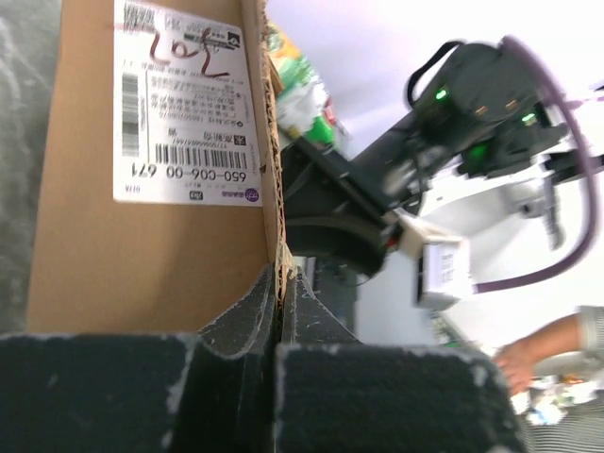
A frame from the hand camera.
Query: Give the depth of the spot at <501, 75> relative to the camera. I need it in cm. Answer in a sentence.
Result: Looking through the camera, the spot at <501, 75> is about 24.0 centimetres away.
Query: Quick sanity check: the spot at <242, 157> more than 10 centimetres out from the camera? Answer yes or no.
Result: Yes.
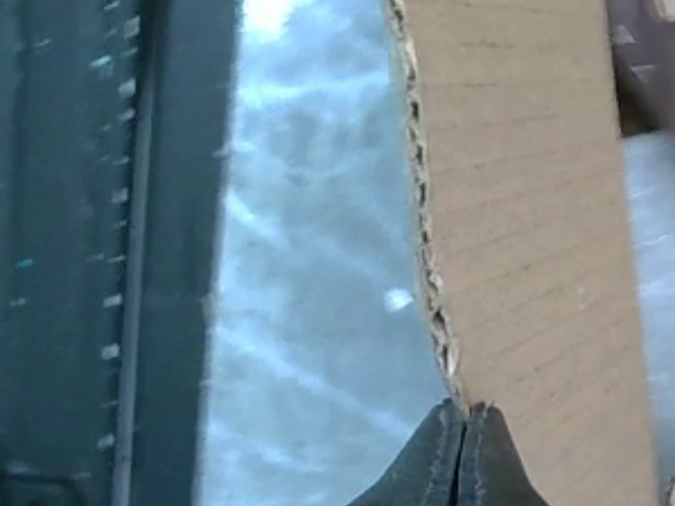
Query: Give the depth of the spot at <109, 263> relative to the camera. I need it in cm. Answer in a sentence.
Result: Looking through the camera, the spot at <109, 263> is about 37.1 centimetres away.
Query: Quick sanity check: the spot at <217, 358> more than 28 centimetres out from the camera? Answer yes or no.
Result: Yes.
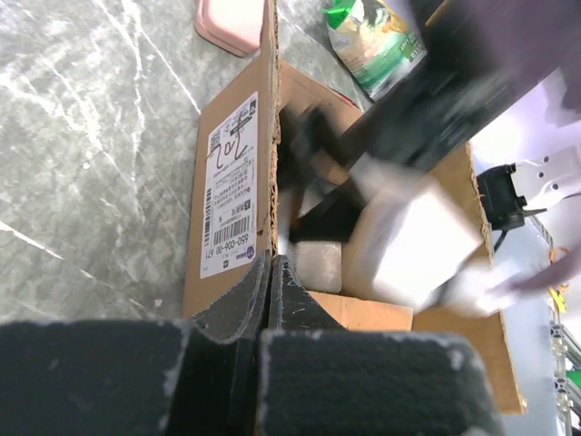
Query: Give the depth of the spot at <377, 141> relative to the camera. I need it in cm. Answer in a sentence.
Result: Looking through the camera, the spot at <377, 141> is about 21.4 centimetres away.
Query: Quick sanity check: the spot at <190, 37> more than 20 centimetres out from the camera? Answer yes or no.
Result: Yes.
